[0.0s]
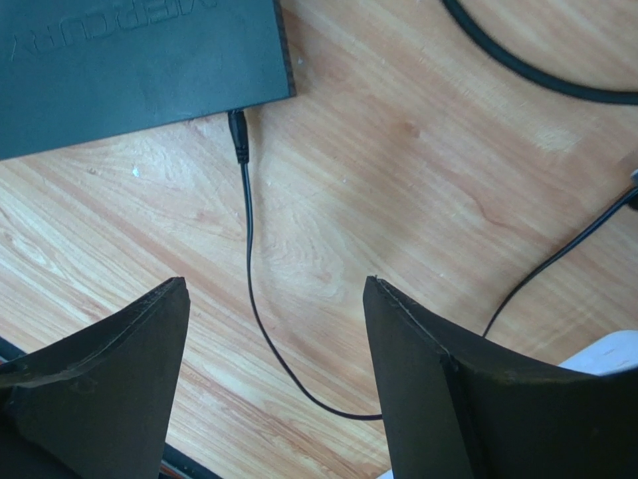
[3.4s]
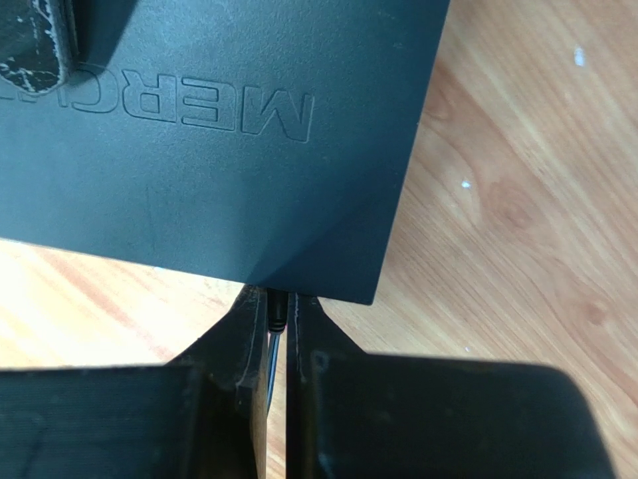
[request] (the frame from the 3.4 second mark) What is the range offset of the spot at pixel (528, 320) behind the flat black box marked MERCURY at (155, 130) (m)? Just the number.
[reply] 0.049
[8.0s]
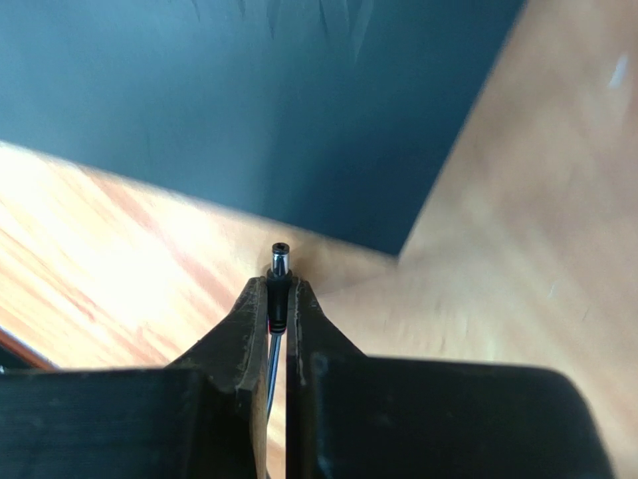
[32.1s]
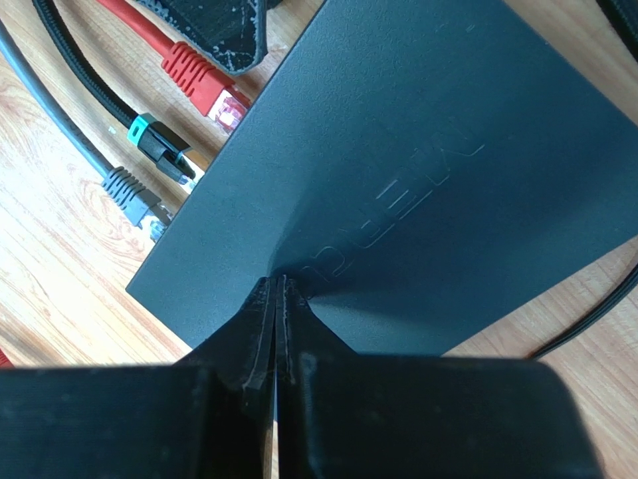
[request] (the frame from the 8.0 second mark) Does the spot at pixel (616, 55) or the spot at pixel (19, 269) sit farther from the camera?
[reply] spot at pixel (19, 269)
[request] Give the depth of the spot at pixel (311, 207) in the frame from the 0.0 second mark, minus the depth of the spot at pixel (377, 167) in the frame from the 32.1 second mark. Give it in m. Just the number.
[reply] 0.106
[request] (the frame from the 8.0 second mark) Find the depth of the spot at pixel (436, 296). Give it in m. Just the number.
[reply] 0.144
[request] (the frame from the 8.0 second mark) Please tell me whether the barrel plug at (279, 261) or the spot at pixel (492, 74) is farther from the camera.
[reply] barrel plug at (279, 261)
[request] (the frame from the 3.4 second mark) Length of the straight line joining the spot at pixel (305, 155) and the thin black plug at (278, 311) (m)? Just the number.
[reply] 0.045
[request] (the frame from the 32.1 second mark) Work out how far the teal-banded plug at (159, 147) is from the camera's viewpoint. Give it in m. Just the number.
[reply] 0.149
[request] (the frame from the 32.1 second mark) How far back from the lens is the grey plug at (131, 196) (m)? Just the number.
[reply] 0.163
